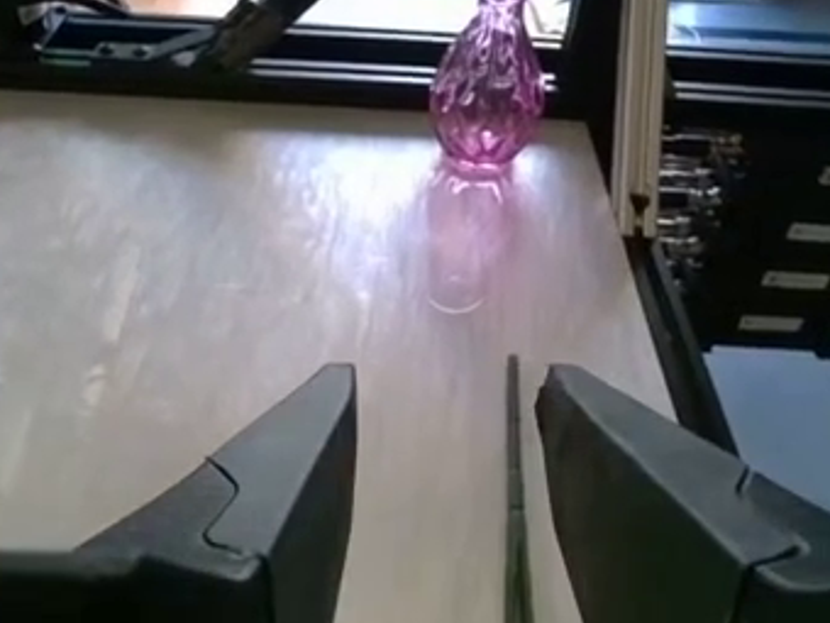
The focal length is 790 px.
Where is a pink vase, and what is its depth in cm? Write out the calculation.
Position in the image: (487, 91)
Opposite edges: (445, 53), (535, 53)
Apparent size = 535 − 445 = 90 px
Physical size ≈ 4.7 cm
Distance from the camera = focal length × physical size ÷ apparent size = 790 × 4.7 ÷ 90 = 41.3 cm
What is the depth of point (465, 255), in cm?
39.0
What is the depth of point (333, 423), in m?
0.085
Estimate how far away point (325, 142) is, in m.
0.457
